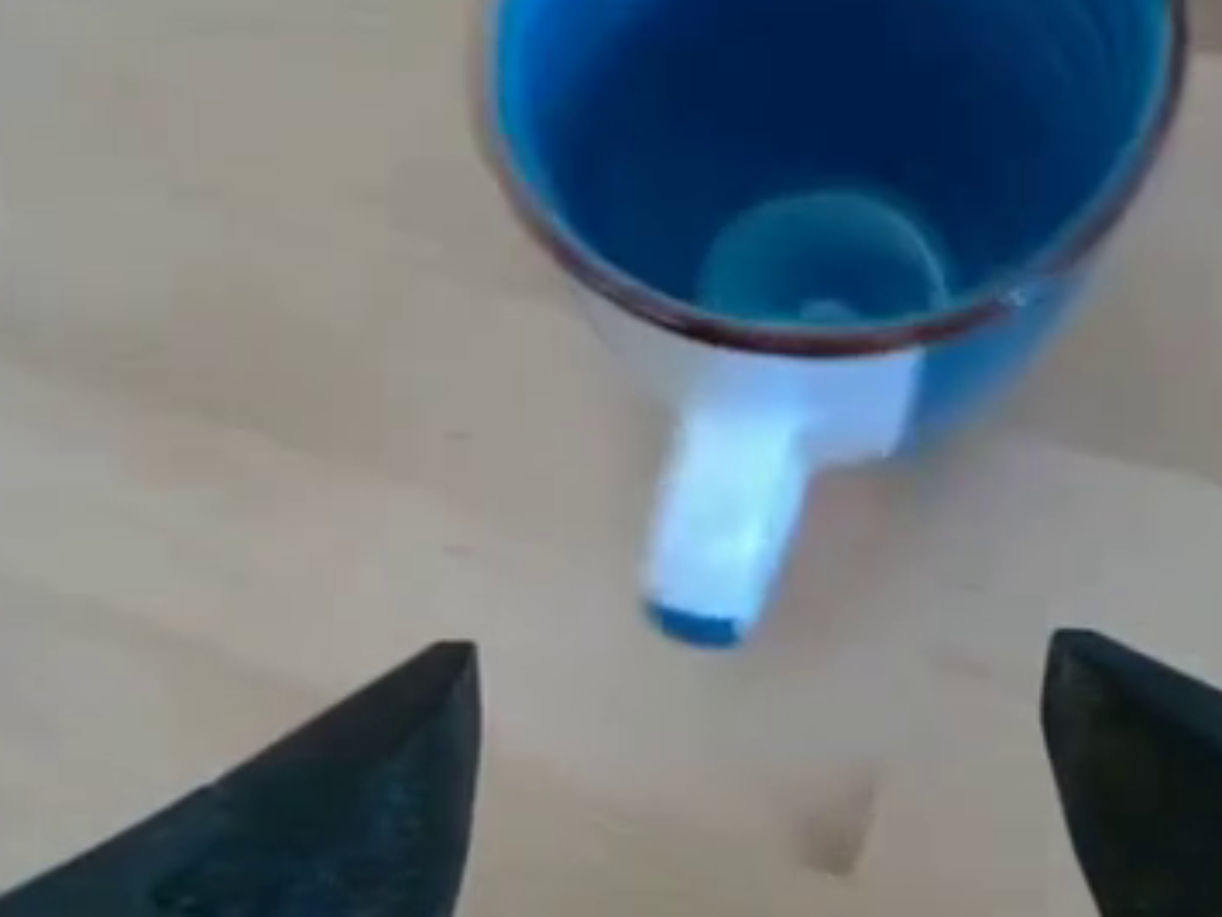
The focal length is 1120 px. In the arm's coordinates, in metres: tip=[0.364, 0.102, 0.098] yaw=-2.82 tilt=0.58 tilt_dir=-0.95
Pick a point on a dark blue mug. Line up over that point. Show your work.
Dark blue mug: pixel (835, 73)
Spot straight below the gripper: (834, 705)
Gap right in the image ~ 0.005 m
Gap up in the image ~ 0.110 m
Image right, in the arm's axes = (cos(yaw), sin(yaw)) = (cos(-2.82), sin(-2.82)) = (-0.949, -0.316)
Image up, in the arm's axes = (-sin(yaw), cos(yaw)) = (0.316, -0.949)
Move = gap right * image right + gap up * image up = 0.005 * (-0.949, -0.316) + 0.110 * (0.316, -0.949) = (0.030, -0.106) m
Target = tip + move = (0.364, 0.102) + (0.030, -0.106) = (0.394, -0.004) m
Distance to move = sqrt(0.030**2 + (-0.106)**2) = 0.110 m
Lined up to begin with (within 0.02 m)? 0.110 >= 0.02, so no
